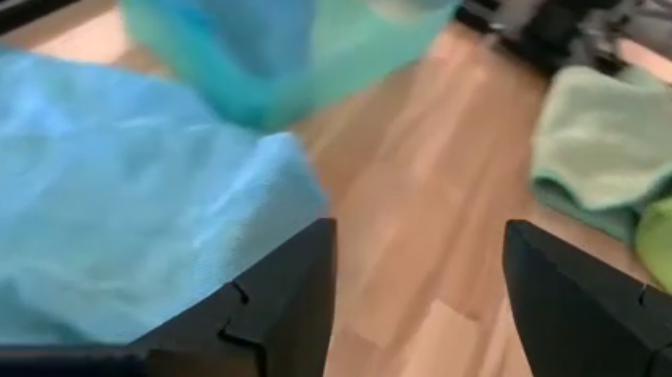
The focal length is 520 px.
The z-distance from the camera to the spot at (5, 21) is 391 mm.
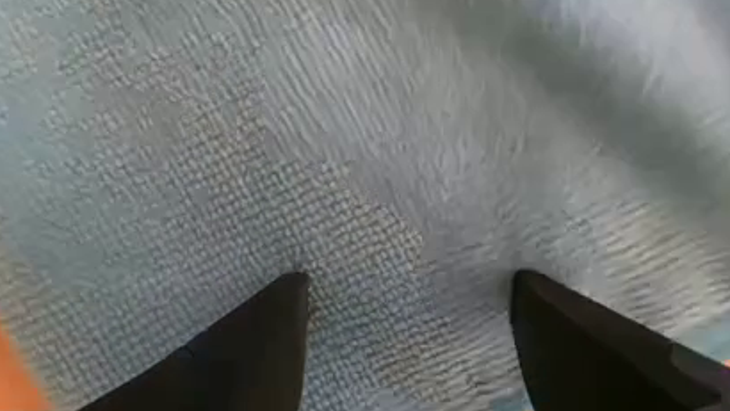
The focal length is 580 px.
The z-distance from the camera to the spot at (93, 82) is 103 mm.
